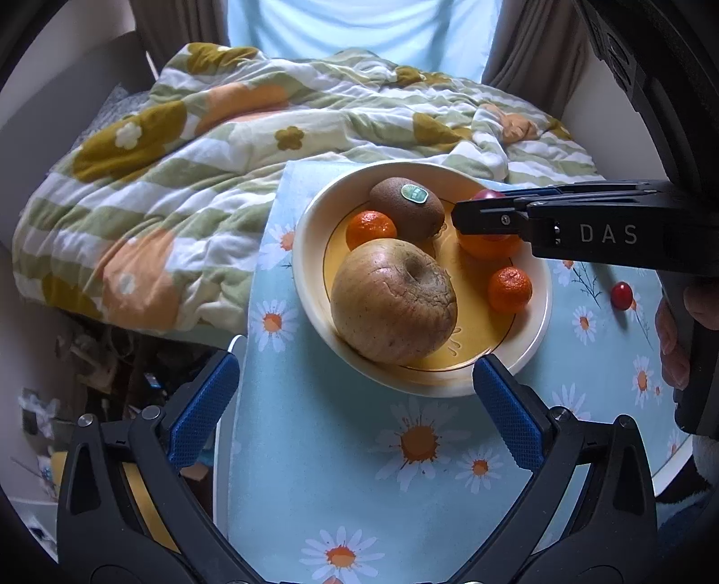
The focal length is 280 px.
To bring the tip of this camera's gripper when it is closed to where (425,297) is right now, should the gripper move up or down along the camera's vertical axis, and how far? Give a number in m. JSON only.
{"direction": "up", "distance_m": 0.024}

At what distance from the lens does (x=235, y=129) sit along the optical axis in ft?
1.758

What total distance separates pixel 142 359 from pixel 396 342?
0.792 metres

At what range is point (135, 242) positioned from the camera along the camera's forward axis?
43.1 centimetres

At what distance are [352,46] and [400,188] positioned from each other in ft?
4.329

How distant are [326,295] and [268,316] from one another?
46mm

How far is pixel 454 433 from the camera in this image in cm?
15.8

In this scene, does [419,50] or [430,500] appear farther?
[419,50]

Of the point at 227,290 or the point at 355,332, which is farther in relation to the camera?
the point at 227,290

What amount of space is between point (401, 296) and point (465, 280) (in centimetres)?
10.8

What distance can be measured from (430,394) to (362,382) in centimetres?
5.1

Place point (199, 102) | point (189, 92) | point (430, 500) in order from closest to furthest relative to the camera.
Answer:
point (430, 500)
point (199, 102)
point (189, 92)

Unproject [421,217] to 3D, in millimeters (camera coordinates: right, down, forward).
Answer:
(48, -43, 201)

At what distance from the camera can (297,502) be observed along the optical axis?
0.420 feet

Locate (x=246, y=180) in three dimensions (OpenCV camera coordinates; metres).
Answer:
(-0.237, -0.202, 0.538)

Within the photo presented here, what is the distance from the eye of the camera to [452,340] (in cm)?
18.5

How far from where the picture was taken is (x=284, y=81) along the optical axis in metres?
0.597

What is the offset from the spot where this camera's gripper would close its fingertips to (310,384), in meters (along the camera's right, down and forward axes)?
(-0.031, 0.037, 0.040)

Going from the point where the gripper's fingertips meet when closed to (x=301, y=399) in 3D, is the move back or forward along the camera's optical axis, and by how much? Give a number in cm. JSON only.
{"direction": "forward", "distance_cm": 3.4}

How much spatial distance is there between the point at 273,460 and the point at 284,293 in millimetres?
121

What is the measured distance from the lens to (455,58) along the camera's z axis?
3.422 feet

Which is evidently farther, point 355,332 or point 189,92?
point 189,92

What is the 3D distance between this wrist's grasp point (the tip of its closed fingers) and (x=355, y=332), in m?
0.009

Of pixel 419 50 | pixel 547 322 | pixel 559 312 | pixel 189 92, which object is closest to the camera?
pixel 547 322

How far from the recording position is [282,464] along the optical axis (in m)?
0.141

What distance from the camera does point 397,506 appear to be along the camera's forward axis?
13.1 cm

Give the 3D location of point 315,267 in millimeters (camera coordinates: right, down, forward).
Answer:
(-30, -5, 195)
